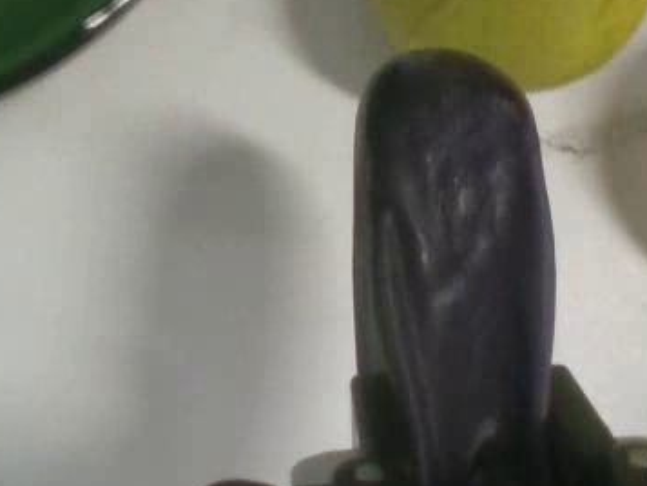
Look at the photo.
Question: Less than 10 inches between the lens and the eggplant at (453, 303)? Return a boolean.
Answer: True

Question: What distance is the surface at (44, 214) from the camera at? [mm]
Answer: 272 millimetres.

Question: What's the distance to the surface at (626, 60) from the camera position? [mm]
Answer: 317 millimetres.

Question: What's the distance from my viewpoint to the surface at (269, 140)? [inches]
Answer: 11.3 inches.

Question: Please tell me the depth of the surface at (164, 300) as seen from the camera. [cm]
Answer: 27.7 centimetres.

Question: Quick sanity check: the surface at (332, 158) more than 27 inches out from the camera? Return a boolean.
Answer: False

